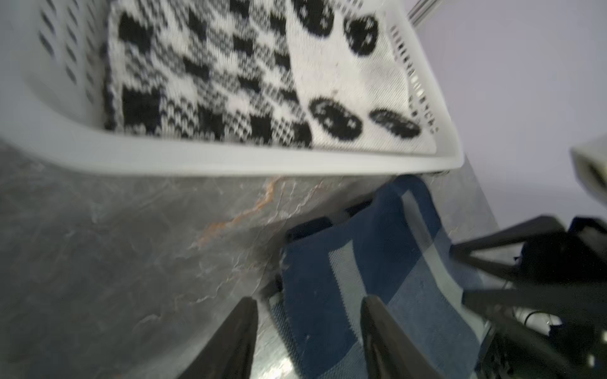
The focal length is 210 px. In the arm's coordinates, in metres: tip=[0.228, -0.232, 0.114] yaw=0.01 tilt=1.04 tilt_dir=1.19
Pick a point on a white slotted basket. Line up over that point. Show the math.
White slotted basket: pixel (53, 36)
Where the gripper would land: (237, 303)
Gap right in the image ≈ -0.116 m
Gap up in the image ≈ 0.094 m
Image right, in the arm's axes = (cos(yaw), sin(yaw)) = (cos(0.01), sin(0.01)) = (1.000, 0.010)
Image up, in the arm's axes = (-sin(yaw), cos(yaw)) = (-0.010, 1.000)
Move = gap right × image right + gap up × image up = -0.116 × (1.000, 0.010) + 0.094 × (-0.010, 1.000) = (-0.117, 0.093) m
New position = tip + move = (0.228, -0.232) + (-0.117, 0.093) = (0.111, -0.139) m
Distance to move = √((-0.117)² + 0.093²) = 0.149 m
Lined up already (within 0.02 m)? 0.149 ≥ 0.02, so no
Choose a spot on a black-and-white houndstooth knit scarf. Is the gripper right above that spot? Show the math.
Black-and-white houndstooth knit scarf: pixel (272, 73)
Where the gripper would land: (237, 303)
Gap right in the image ≈ -0.009 m (as if seen from straight overhead; perspective puts the point's pixel right of the landing spot)
Gap up in the image ≈ 0.181 m
Image right, in the arm's axes = (cos(yaw), sin(yaw)) = (cos(0.01), sin(0.01)) = (1.000, 0.010)
Image up, in the arm's axes = (-sin(yaw), cos(yaw)) = (-0.010, 1.000)
Move = gap right × image right + gap up × image up = -0.009 × (1.000, 0.010) + 0.181 × (-0.010, 1.000) = (-0.011, 0.181) m
New position = tip + move = (0.228, -0.232) + (-0.011, 0.181) = (0.217, -0.051) m
Distance to move = √((-0.011)² + 0.181²) = 0.181 m
Lined up (within 0.02 m)? 0.181 ≥ 0.02, so no
